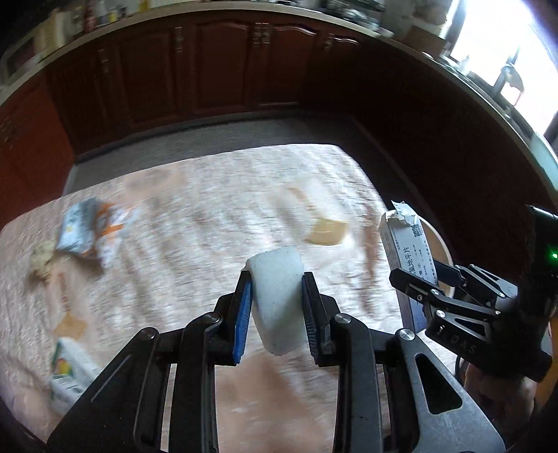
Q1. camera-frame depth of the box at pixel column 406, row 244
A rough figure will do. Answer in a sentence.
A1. The box at pixel column 406, row 244 appears at a camera distance of 0.16 metres.

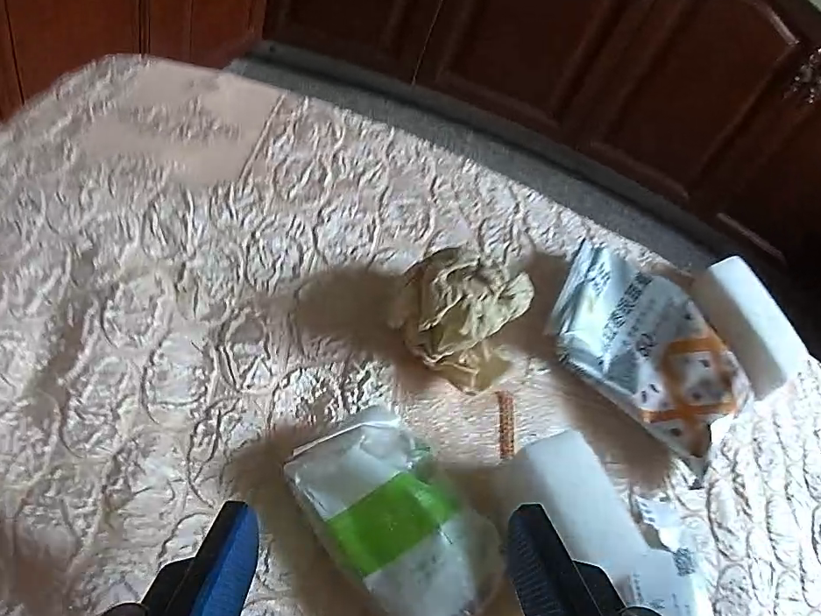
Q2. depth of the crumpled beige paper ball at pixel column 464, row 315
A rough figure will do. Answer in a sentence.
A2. The crumpled beige paper ball at pixel column 464, row 315 appears at a camera distance of 0.20 metres.

